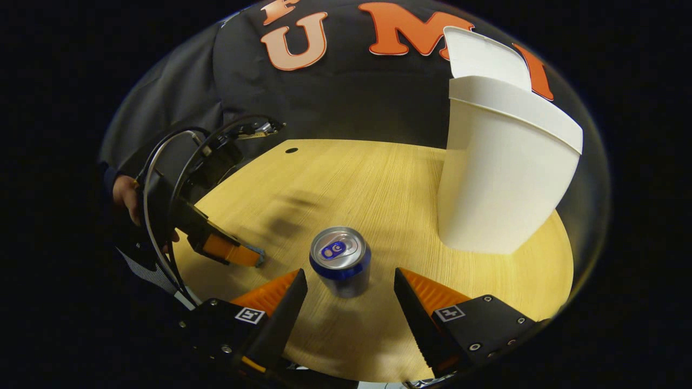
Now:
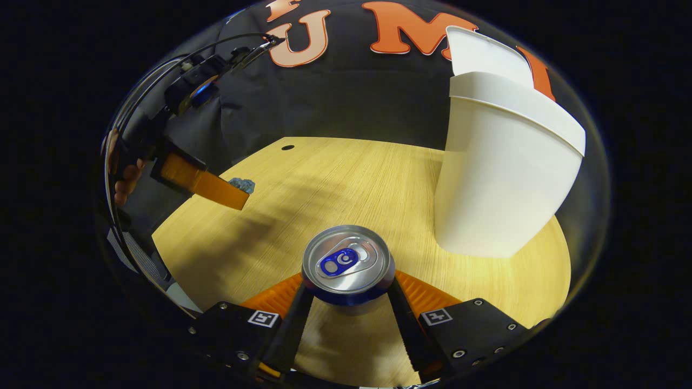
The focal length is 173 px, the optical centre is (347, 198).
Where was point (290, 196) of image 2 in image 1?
[296, 199]
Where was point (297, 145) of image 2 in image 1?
[300, 147]
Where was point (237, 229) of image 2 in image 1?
[247, 231]
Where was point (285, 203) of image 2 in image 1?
[292, 206]
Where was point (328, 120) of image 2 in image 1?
[327, 126]
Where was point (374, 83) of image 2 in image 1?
[368, 91]
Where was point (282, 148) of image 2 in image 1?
[286, 151]
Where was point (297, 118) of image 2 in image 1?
[297, 124]
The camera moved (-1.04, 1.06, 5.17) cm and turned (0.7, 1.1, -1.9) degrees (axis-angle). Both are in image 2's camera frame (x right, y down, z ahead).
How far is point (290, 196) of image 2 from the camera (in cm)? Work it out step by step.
In image 1: (296, 199)
Lens distortion: small
Without the rotation = (296, 199) rotated by (-0.7, -1.1, 1.9) degrees = (292, 199)
Disparity in y = 199 − 196 = 3 px, too small to triangulate
Depth ≈ 34.6 cm
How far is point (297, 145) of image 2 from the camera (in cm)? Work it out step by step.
In image 1: (300, 147)
Lens distortion: too large to triangulate
Depth ≈ 59.2 cm
